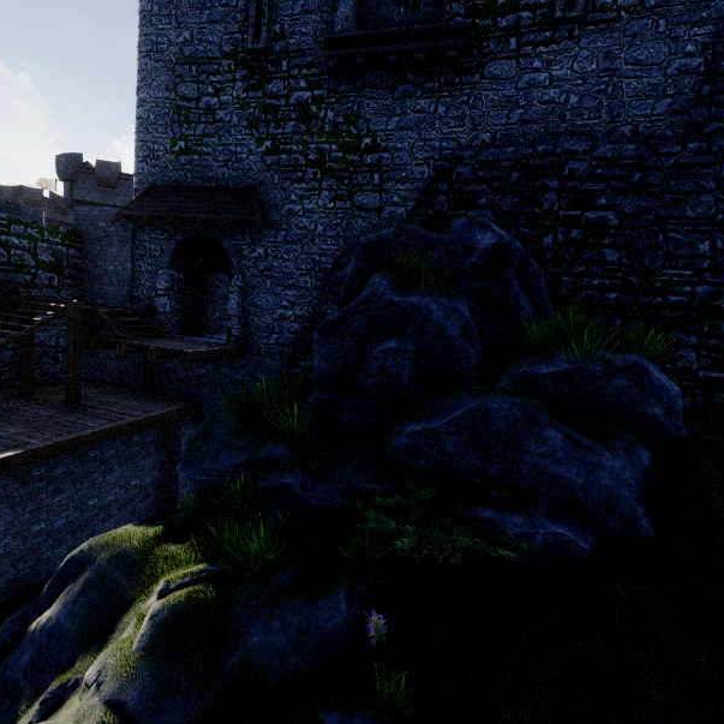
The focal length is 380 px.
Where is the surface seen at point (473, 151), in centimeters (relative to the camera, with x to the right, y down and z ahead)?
(322, -606, 1115)

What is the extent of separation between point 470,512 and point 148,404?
11.7 meters

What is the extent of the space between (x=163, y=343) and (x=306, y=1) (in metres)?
11.8

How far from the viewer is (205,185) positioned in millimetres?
13756

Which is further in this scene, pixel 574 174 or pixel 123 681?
pixel 574 174

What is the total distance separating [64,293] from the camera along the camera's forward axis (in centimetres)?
1497

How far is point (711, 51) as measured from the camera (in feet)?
31.6

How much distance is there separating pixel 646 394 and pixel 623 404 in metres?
0.41

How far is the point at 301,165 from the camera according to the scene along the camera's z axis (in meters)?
12.7

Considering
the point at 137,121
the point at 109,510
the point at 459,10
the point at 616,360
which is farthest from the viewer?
the point at 137,121

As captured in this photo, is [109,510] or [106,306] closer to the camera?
[109,510]

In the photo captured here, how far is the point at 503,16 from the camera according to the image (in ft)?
35.3

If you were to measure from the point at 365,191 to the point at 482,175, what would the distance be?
3527 mm

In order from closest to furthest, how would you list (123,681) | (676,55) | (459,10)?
(123,681) → (676,55) → (459,10)

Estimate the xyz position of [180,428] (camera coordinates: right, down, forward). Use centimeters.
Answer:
(-659, 240, 1385)

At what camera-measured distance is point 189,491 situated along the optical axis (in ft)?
48.2

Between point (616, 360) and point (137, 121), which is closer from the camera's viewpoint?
point (616, 360)

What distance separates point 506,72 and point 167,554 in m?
14.4

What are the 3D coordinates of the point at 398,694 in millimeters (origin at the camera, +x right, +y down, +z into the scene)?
(489, 4524, 5213)

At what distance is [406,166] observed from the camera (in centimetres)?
1181

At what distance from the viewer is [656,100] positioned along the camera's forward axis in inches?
394

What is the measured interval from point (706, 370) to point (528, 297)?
14.6 ft

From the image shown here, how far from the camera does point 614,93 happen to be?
10230 mm
